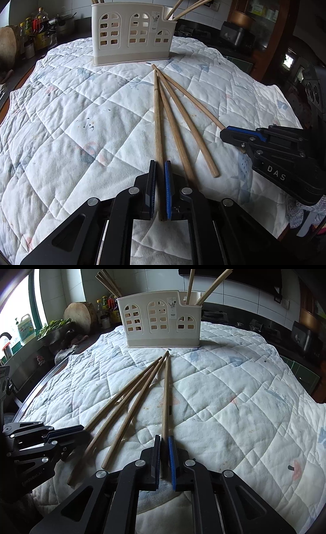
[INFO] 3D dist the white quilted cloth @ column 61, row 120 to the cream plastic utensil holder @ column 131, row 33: 212 millimeters
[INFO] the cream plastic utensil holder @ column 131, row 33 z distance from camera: 212 millimeters
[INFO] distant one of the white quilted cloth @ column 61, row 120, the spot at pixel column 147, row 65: the spot at pixel column 147, row 65
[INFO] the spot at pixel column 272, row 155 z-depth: 89 millimeters
